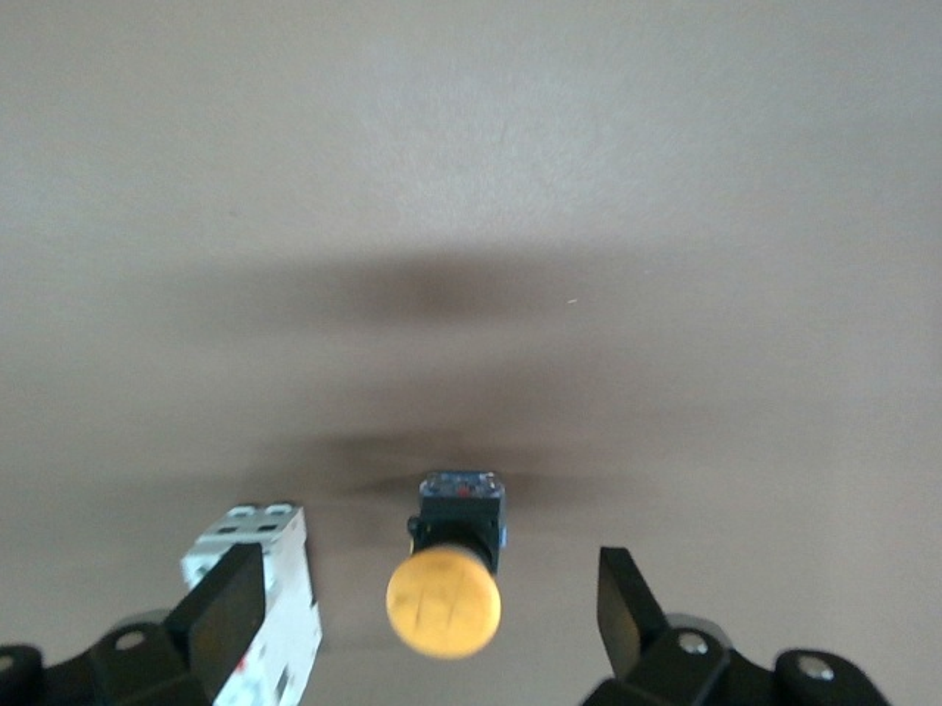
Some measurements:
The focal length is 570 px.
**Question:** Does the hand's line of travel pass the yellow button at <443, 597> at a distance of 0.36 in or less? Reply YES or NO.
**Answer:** NO

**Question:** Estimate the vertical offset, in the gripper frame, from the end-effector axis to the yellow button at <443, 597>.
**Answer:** down by 0.9 in

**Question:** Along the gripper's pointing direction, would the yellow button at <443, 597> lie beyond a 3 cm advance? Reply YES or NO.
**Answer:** NO

